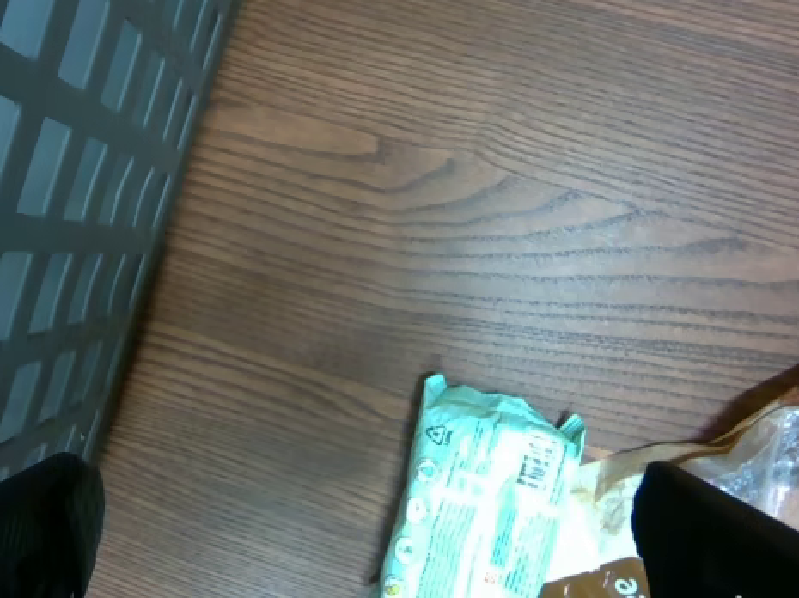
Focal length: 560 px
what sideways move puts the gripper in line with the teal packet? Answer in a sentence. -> That's 62 millimeters right.
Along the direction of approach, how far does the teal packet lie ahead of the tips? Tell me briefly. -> 126 millimeters more.
